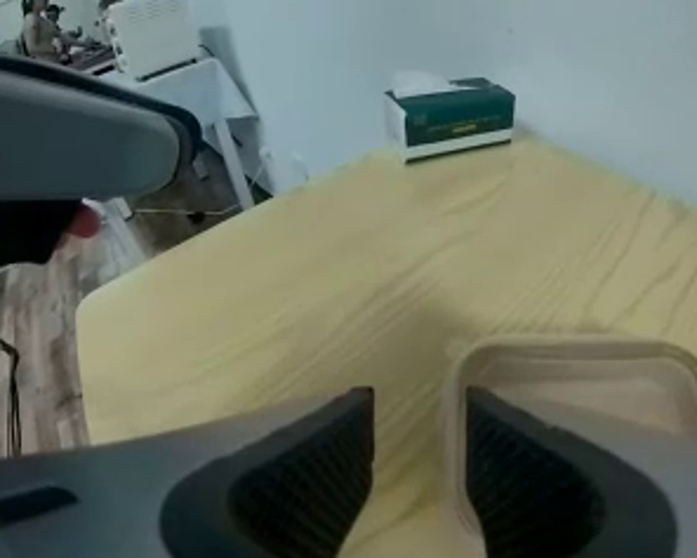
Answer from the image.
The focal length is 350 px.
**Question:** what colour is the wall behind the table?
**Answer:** the wall is a pale bluish white.

**Question:** Which is the far one, pixel (528, 83) or pixel (422, 12)? Reply in plain English.
**Answer:** I think pixel (422, 12).

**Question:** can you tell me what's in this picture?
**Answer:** a robot gripper is held over a pale table with a shallow tan tray and a tissue box on it, with part of a room visible in the background.

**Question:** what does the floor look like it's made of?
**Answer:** wood or wood-look planks

**Question:** How much distance separates the camera from the point @ (587, 382)? Answer in m. A rough figure will do. Reply in plain English.
**Answer:** Looks like 0.21 meters.

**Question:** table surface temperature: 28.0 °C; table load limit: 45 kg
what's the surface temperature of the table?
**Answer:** 28.0 °C

**Question:** Report the depth value at pixel (563, 250). Answer in m. A rough figure will do. Reply in plain English.
**Answer:** Roughly 0.29 meters from the viewpoint.

